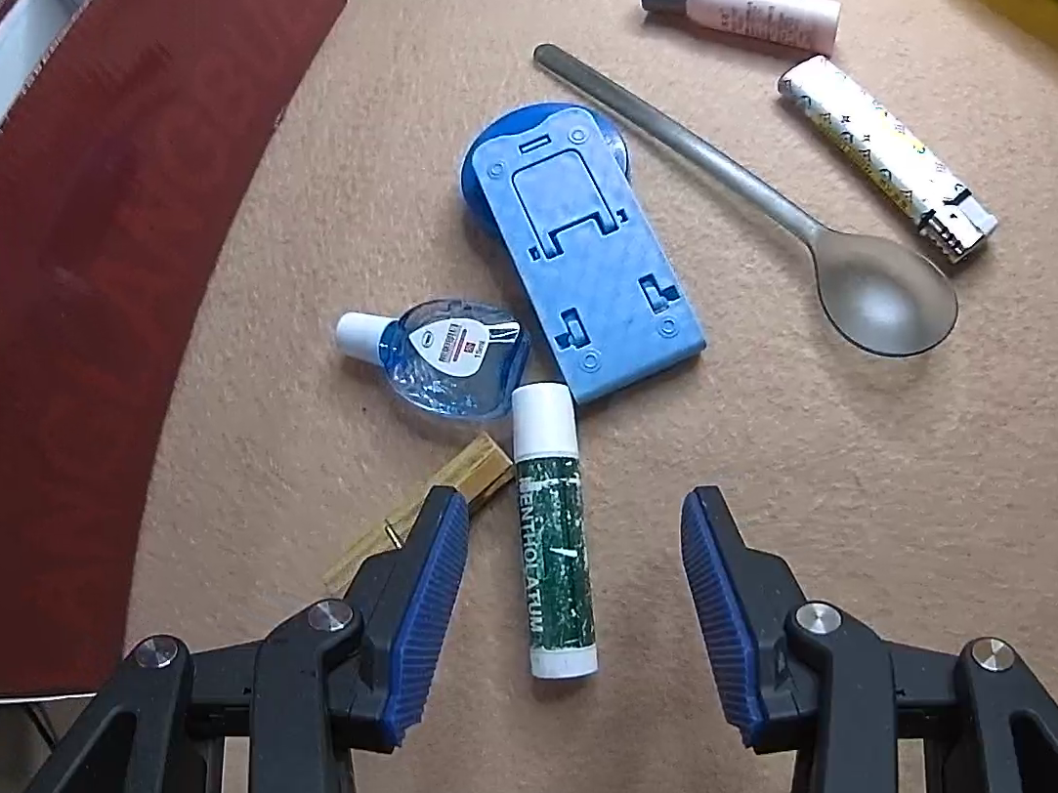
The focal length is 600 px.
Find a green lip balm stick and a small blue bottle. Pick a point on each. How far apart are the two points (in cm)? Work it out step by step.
Green lip balm stick: pixel (556, 528), depth: about 13.3 cm
Small blue bottle: pixel (443, 356), depth: about 14.8 cm
Gap in the image plane: about 4.8 cm
Depth gap = 14.8 - 13.3 = 1.5 cm
Distance = sqrt(gap in the image plane^2 + depth gap^2) = sqrt(4.8^2 + 1.5^2) = 5.0 cm
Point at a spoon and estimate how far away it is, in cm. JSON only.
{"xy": [781, 209], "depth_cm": 15.8}
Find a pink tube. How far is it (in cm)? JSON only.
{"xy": [740, 13], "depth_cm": 18.0}
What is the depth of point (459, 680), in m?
0.136
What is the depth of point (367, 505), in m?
0.155
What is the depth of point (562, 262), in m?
0.153
